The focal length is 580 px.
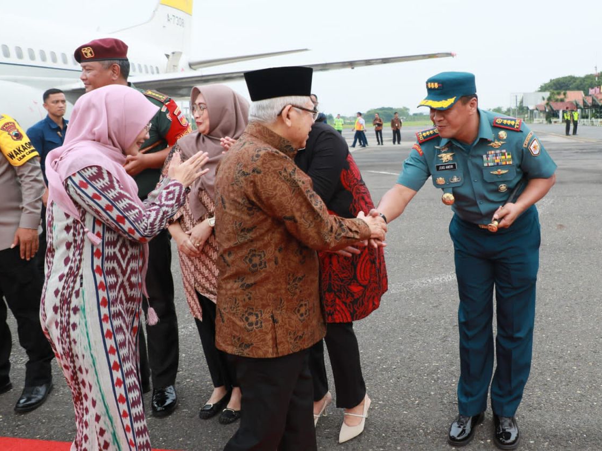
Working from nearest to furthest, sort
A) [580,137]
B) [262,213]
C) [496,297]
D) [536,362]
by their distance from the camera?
1. [262,213]
2. [496,297]
3. [536,362]
4. [580,137]

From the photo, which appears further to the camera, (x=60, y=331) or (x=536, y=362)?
(x=536, y=362)

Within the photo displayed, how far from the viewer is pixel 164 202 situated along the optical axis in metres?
2.31

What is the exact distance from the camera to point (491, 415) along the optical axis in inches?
123

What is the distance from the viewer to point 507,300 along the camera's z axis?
282 centimetres

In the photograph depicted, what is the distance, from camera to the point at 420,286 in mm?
5468

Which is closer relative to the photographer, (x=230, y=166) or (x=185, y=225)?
(x=230, y=166)

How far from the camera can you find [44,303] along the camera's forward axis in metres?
2.26

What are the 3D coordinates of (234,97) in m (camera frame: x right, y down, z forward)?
(-0.37, -0.71, 3.18)

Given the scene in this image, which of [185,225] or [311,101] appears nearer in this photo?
[311,101]

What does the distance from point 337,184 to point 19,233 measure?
6.59 feet

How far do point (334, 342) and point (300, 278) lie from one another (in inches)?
35.6

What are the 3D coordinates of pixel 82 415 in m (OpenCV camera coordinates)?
(-0.87, 0.76, 2.30)

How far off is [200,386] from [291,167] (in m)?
2.17

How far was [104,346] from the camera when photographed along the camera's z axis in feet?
7.29

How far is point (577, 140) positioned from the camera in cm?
2792

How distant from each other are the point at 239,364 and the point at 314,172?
0.99m

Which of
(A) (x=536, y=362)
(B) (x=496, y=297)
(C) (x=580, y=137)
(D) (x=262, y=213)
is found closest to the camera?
(D) (x=262, y=213)

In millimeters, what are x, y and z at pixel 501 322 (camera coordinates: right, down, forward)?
(1011, 488, 2891)

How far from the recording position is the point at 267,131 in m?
2.12

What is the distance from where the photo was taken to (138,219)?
85.9 inches

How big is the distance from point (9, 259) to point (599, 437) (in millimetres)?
3429

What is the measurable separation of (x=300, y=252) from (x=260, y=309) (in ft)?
0.85
